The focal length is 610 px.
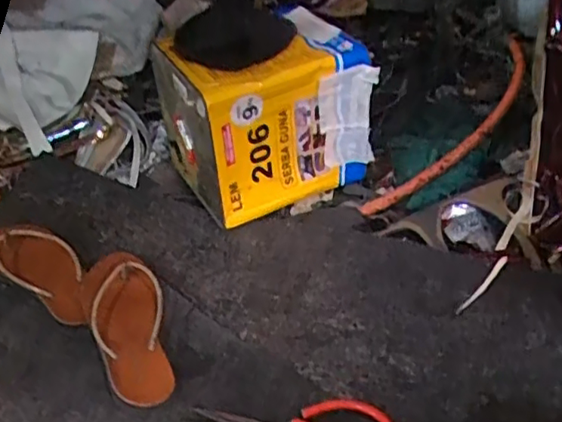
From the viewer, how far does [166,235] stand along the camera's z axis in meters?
0.892

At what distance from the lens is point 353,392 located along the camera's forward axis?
2.262 feet

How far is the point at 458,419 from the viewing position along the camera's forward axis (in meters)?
0.657

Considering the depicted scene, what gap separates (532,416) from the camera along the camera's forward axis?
65.8 centimetres

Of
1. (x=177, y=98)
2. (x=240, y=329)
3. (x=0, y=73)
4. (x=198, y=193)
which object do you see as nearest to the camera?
(x=240, y=329)

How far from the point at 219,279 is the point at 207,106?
24.0 centimetres

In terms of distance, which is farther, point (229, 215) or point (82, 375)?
point (229, 215)

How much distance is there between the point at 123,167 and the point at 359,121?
397 mm

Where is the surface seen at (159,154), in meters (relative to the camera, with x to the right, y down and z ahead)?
(-0.203, -0.094, 1.004)

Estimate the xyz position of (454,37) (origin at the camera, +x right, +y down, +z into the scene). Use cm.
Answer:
(27.8, -27.8, 96.9)

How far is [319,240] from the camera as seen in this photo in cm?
85.2

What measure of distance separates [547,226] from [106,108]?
722mm

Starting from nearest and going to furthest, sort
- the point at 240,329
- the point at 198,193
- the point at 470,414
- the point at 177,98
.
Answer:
the point at 470,414
the point at 240,329
the point at 177,98
the point at 198,193

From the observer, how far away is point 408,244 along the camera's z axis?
0.836m

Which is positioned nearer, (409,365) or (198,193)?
(409,365)

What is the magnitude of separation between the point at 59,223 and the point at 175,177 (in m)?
0.200

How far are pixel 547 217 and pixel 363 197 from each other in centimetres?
26.3

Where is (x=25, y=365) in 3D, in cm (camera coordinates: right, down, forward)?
(-30.5, 18.4, 72.0)

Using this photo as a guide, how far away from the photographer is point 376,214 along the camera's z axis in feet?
3.003

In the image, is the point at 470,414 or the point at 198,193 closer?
the point at 470,414

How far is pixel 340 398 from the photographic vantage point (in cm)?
68.1

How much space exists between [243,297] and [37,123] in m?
0.496

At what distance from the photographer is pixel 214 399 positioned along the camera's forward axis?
0.679 meters
